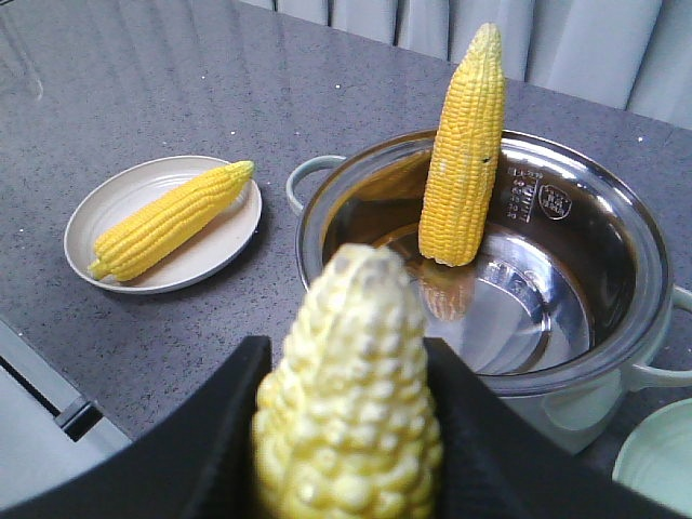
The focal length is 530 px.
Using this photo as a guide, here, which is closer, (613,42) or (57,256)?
(57,256)

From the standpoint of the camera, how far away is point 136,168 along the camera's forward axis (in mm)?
604

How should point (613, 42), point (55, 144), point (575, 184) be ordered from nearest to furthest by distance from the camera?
point (575, 184)
point (613, 42)
point (55, 144)

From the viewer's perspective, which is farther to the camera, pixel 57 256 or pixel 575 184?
pixel 57 256

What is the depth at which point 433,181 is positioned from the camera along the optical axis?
40.9 cm

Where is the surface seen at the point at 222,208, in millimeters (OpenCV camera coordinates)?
(-132, -35, 551)

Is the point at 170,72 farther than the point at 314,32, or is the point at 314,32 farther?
the point at 314,32

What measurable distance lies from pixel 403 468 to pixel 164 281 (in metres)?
0.469

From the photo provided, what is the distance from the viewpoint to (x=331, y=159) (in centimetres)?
43.5

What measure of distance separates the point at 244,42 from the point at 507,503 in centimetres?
89.9

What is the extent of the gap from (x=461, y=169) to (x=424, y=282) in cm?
10.3

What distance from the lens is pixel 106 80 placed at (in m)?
0.807

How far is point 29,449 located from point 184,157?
3.425ft

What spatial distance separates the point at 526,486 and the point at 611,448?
0.377 metres

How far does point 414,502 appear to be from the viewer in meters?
0.085

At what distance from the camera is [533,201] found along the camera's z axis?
0.435 metres

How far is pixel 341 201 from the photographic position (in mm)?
401

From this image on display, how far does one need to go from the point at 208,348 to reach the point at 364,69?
49.5 centimetres

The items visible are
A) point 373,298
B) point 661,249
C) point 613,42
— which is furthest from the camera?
point 613,42

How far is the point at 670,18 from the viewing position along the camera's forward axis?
593 mm

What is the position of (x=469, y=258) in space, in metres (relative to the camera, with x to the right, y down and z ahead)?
(0.095, 0.014, 0.422)

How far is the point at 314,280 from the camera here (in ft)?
1.098

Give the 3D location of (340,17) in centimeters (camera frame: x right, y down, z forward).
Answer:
(-1.6, -36.4, 87.2)
